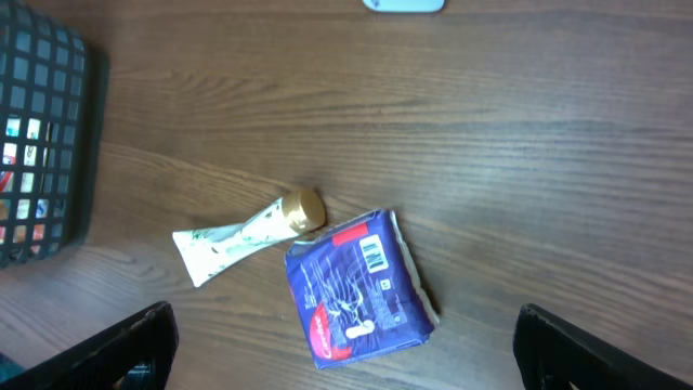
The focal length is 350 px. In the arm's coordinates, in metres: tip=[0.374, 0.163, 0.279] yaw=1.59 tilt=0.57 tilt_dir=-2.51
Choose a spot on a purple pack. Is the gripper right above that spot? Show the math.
Purple pack: pixel (366, 315)
Where the gripper would land: (440, 234)
Gap right in the image ≈ -0.063 m
Gap up in the image ≈ -0.074 m
Image right, in the arm's axes = (cos(yaw), sin(yaw)) = (cos(1.59), sin(1.59)) = (-0.019, 1.000)
Image up, in the arm's axes = (-sin(yaw), cos(yaw)) = (-1.000, -0.019)
Move = gap right · image right + gap up · image up = -0.063 · (-0.019, 1.000) + (-0.074) · (-1.000, -0.019) = (0.075, -0.062) m
Goal = tip + move = (0.374, 0.163) + (0.075, -0.062) = (0.449, 0.101) m
Length of the move = √(0.075² + (-0.062)²) = 0.097 m
Lined up (within 0.02 m)? 0.097 ≥ 0.02, so no
